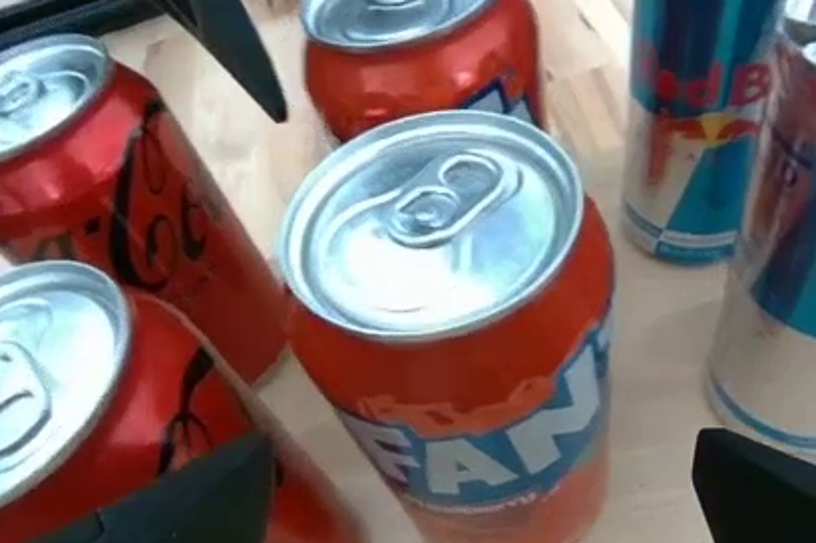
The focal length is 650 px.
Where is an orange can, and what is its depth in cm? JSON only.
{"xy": [420, 42], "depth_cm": 15.1}
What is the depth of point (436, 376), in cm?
11.1
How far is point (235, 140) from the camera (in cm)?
43.2
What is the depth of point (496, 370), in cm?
11.1
